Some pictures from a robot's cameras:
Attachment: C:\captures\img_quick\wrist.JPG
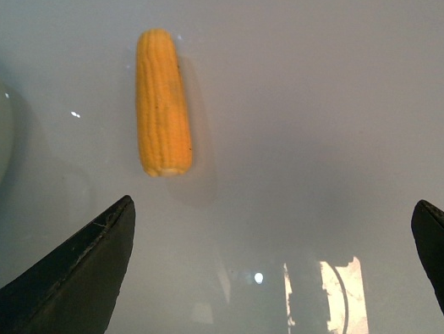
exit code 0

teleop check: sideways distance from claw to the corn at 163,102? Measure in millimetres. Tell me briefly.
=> Should be 87 mm left.
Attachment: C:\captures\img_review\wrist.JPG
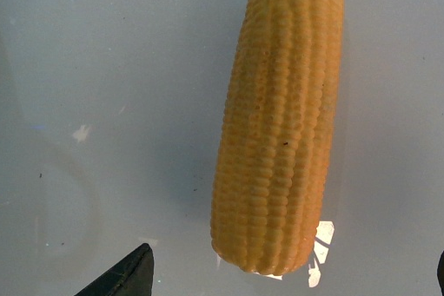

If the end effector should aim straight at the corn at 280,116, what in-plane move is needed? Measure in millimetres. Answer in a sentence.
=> The offset is 3 mm left and 22 mm up.
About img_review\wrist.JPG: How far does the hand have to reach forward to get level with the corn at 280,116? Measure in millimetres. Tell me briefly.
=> About 58 mm.
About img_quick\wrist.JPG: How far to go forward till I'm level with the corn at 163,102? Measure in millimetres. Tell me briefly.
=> Close to 216 mm.
